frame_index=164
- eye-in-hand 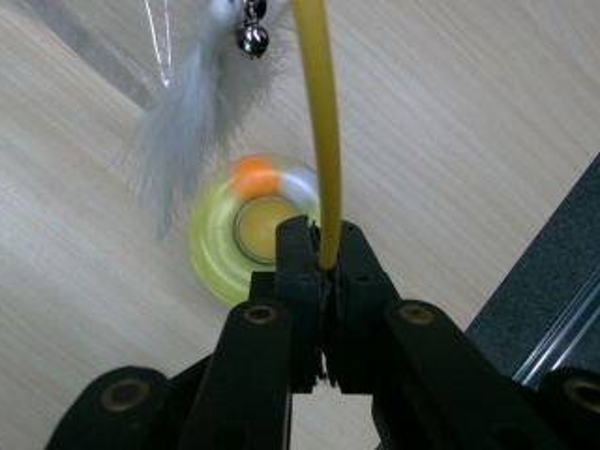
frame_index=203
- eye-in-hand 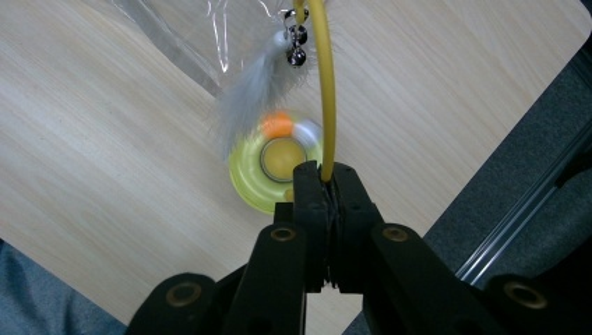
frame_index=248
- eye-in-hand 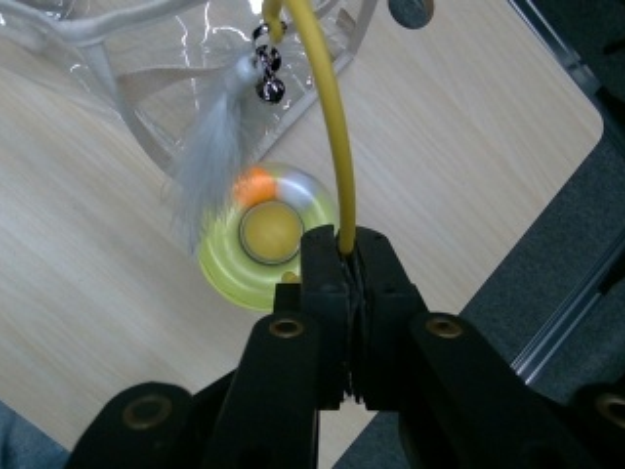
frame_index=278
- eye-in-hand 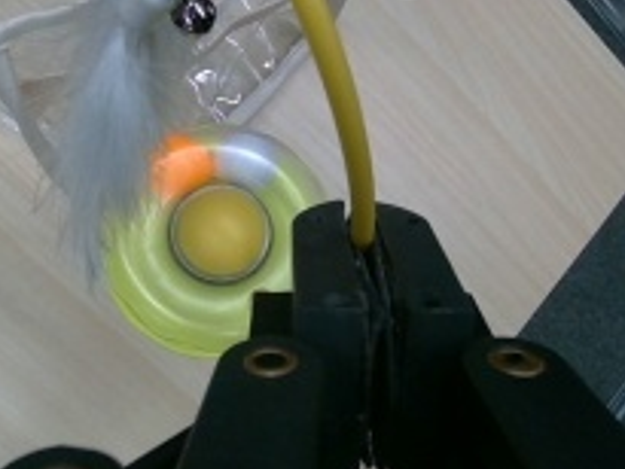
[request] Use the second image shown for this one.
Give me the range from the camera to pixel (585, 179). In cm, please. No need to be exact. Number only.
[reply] 115
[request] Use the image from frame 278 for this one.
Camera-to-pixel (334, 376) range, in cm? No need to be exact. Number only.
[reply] 8
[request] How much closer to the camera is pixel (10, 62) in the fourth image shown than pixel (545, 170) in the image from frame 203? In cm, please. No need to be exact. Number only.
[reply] 90
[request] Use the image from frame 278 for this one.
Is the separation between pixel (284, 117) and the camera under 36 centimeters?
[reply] No.
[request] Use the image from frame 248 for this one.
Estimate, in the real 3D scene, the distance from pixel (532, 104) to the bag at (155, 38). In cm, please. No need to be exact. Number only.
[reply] 39
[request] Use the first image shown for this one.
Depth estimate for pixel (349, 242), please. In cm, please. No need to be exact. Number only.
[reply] 10
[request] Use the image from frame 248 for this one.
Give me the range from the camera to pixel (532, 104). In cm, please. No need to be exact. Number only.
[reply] 46
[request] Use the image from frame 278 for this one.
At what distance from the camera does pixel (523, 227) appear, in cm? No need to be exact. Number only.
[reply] 51
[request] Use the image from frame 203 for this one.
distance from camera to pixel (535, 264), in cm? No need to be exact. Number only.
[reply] 117
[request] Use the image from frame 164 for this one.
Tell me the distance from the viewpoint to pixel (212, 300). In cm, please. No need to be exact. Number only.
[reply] 28
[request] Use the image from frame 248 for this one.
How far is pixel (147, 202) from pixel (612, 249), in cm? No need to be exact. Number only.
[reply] 141
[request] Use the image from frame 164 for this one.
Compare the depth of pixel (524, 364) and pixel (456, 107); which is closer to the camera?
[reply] pixel (456, 107)
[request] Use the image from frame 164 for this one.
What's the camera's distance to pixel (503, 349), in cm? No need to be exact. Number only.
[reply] 109
